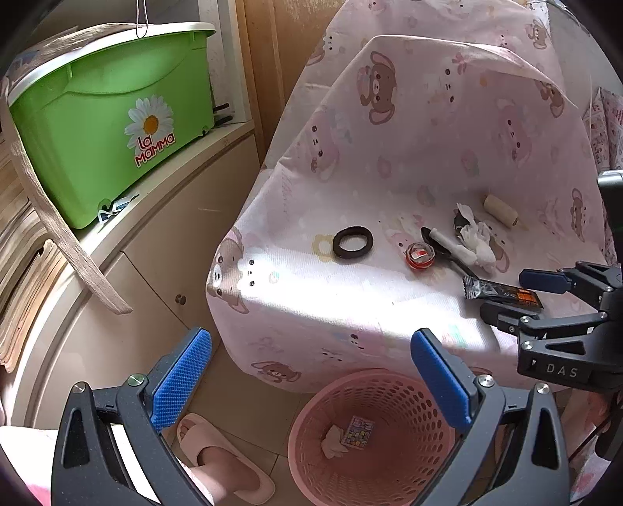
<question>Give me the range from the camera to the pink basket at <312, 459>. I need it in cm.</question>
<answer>30.9 centimetres</answer>
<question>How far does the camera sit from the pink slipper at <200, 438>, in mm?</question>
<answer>366 millimetres</answer>
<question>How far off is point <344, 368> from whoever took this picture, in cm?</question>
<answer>32.9 centimetres</answer>
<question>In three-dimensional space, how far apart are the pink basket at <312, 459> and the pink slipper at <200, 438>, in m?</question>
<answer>0.248 metres</answer>
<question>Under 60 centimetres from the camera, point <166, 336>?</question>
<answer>yes</answer>
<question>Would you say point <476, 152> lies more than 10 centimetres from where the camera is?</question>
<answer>yes</answer>
